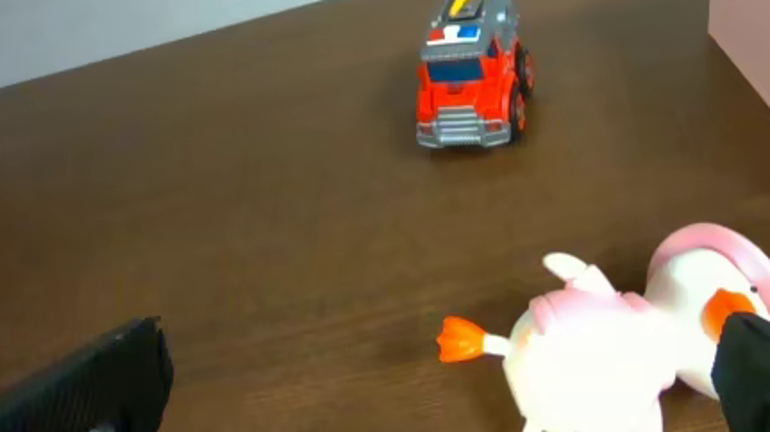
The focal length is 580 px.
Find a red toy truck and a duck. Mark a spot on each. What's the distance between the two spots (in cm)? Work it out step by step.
Red toy truck: pixel (472, 90), depth ≈ 32.6 cm
Duck: pixel (624, 345), depth ≈ 19.2 cm
Gap in the image plane ≈ 10.6 cm
Depth gap = 32.6 − 19.2 = 13.4 cm
Total distance = √(gap in the image plane² + depth gap²) = √(10.6² + 13.4²) = 17.1 cm
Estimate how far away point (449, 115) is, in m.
0.330
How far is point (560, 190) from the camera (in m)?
0.315
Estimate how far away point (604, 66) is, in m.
0.391
